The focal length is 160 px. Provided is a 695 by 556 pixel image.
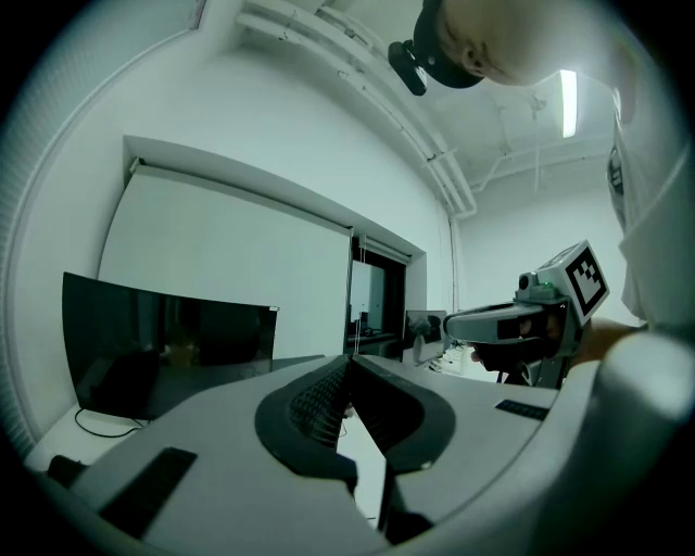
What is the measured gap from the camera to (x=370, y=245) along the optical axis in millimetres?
1378

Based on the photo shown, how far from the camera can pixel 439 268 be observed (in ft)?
6.21

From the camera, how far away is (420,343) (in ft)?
3.29

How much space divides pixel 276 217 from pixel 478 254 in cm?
301.5

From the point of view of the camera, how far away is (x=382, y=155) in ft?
4.46

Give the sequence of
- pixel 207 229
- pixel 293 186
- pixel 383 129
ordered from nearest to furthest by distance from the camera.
pixel 207 229 < pixel 293 186 < pixel 383 129

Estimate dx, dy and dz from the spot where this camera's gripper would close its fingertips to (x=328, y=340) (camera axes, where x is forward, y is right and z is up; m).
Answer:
(0.875, -0.137, -0.345)

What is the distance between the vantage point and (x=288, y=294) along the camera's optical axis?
0.84 metres

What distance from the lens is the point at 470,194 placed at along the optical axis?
204.4cm

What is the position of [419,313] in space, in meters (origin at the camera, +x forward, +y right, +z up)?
(0.987, 0.449, -0.232)

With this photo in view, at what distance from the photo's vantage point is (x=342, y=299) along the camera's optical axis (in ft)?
3.56

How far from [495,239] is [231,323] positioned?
3362 millimetres

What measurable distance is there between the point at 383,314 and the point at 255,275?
127.4 centimetres

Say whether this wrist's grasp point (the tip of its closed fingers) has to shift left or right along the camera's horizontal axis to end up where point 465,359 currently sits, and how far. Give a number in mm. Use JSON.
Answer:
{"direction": "right", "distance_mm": 845}

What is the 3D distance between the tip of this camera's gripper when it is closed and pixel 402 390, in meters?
0.05

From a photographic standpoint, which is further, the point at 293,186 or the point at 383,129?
the point at 383,129

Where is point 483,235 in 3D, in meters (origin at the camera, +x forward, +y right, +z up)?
(2.320, 2.313, 0.721)

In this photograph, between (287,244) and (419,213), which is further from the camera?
(419,213)

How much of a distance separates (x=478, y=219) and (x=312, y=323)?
319.2 cm

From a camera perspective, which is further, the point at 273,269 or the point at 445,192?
the point at 445,192

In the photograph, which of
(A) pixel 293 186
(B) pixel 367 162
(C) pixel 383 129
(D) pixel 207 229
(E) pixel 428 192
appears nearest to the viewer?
(D) pixel 207 229

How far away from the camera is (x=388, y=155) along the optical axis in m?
1.44

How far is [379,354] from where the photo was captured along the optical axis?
0.91 m

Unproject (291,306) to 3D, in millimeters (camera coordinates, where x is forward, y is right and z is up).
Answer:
(849, -310, -161)

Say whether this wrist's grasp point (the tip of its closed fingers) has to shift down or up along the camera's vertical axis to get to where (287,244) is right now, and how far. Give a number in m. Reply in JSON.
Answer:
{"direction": "up", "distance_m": 0.230}

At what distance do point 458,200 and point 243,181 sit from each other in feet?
9.28

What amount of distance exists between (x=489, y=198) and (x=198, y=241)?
3.84 meters
